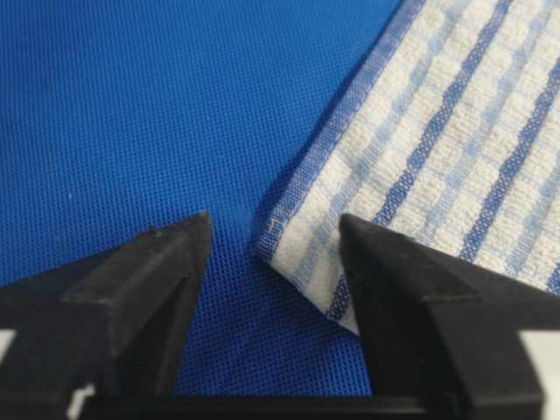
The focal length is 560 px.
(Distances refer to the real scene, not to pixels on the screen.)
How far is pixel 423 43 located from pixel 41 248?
0.464 ft

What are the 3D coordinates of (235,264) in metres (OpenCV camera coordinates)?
(-0.010, 0.017, 0.167)

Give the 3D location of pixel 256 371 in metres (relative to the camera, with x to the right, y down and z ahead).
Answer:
(-0.004, 0.047, 0.159)

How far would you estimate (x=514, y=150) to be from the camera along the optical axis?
0.18 metres

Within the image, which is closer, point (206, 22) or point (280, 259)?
point (280, 259)

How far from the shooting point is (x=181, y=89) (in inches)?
7.24

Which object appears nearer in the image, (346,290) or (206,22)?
(346,290)

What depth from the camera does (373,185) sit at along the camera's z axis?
0.18m

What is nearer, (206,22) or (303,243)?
(303,243)

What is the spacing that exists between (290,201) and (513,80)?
88 mm

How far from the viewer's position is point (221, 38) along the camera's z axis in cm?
19.0

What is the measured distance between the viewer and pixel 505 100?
0.18 m

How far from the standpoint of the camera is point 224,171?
0.576 feet

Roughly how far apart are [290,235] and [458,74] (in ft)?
0.27

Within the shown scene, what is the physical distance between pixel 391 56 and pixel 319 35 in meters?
0.03

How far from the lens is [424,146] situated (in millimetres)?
180

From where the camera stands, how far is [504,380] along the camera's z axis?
7.1cm

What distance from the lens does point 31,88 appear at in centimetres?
18.4

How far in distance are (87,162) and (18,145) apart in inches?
0.92

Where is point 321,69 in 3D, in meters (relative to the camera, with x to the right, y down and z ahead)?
(0.017, -0.046, 0.185)

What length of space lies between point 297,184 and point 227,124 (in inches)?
1.21
